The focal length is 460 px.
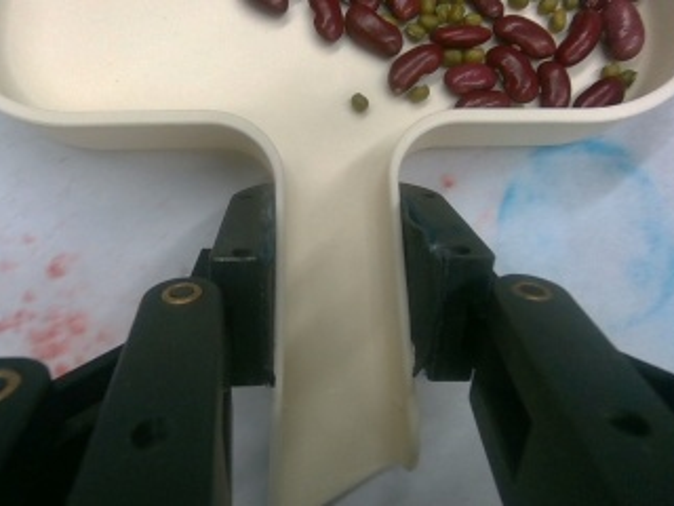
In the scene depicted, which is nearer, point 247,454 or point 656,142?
point 247,454

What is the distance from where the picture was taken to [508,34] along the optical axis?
0.111 meters

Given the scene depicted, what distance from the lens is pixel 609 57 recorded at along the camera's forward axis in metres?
0.114

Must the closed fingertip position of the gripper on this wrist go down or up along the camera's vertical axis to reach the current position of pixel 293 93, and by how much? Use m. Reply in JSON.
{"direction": "up", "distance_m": 0.033}

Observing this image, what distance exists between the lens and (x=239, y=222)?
7.6cm

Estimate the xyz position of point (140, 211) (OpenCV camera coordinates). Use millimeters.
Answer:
(-49, -10, 110)

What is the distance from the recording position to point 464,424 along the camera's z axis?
10.6 centimetres

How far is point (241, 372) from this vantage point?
70mm

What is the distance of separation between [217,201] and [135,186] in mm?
21

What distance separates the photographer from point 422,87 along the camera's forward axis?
10.9cm

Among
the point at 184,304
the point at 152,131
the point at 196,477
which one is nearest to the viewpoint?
the point at 196,477

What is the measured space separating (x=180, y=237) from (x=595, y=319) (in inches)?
4.01

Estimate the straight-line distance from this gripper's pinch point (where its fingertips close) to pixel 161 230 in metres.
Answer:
0.041

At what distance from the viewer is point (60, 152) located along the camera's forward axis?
0.112 meters

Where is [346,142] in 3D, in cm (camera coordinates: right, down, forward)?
(0.2, -2.6, 10.6)

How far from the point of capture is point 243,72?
10.8cm

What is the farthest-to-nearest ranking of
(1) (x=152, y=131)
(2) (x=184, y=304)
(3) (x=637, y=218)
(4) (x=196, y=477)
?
1. (3) (x=637, y=218)
2. (1) (x=152, y=131)
3. (2) (x=184, y=304)
4. (4) (x=196, y=477)

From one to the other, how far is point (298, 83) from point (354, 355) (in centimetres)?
6.4

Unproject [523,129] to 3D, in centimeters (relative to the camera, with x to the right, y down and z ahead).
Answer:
(3.8, -2.5, 9.7)

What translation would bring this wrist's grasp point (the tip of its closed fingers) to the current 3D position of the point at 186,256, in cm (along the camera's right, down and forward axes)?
(-3.5, 0.5, 0.1)

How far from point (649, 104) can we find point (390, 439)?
85mm

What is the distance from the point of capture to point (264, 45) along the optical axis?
0.362ft

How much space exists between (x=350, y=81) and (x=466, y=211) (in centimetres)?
4.3

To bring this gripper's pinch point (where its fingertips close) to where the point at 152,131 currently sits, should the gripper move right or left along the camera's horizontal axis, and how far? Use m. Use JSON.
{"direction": "left", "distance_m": 0.036}

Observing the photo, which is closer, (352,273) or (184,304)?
(184,304)
